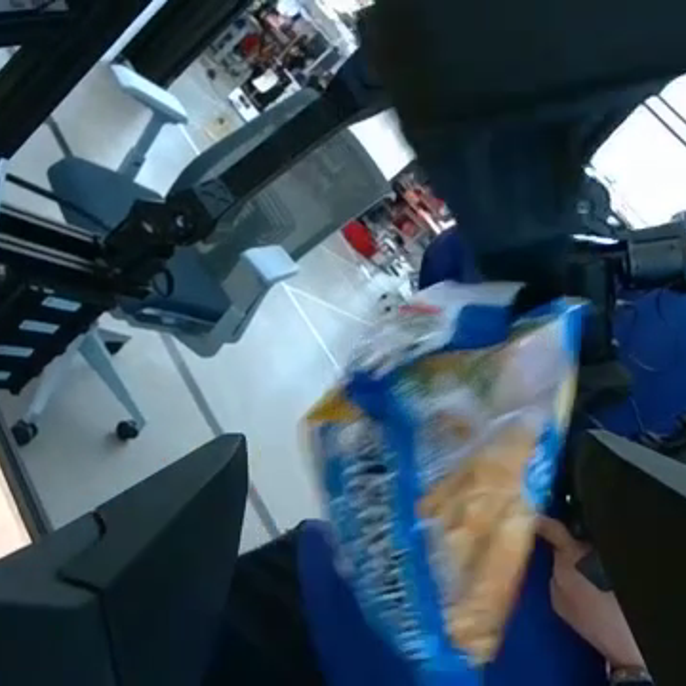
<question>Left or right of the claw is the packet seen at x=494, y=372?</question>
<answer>right</answer>
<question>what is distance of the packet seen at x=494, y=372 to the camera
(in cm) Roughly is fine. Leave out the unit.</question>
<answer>16</answer>
